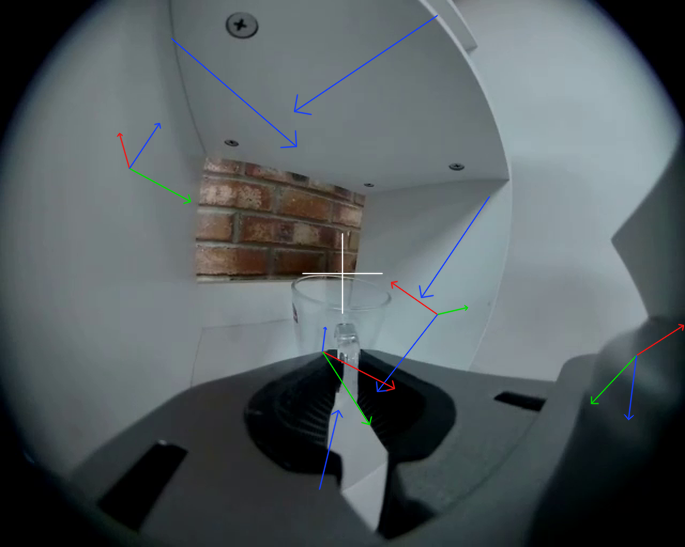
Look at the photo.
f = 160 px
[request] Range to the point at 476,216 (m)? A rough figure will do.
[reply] 0.14 m
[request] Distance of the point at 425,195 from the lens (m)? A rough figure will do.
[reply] 0.19 m
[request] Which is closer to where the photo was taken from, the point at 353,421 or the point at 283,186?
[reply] The point at 353,421
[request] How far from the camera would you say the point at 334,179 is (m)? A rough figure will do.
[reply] 0.22 m
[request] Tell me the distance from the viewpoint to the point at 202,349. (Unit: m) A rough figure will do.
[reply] 0.14 m
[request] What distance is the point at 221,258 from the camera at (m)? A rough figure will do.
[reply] 0.25 m
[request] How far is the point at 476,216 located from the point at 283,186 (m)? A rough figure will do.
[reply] 0.31 m
